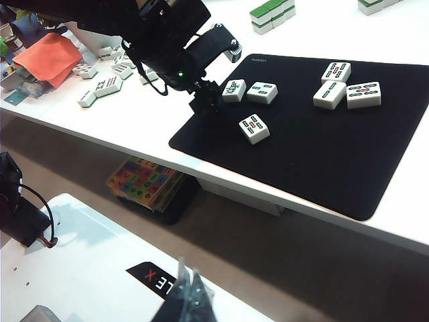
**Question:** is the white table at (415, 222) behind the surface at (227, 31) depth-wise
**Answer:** Nope.

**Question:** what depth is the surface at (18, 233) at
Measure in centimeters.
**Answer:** It's roughly 49.0cm from the lens.

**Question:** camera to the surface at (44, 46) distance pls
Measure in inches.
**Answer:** That's 37.1in.

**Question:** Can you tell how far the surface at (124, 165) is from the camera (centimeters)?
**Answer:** Looks like 153.7cm.

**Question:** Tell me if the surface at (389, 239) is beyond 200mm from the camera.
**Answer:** Yep.

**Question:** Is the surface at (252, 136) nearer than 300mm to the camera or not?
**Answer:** Nope.

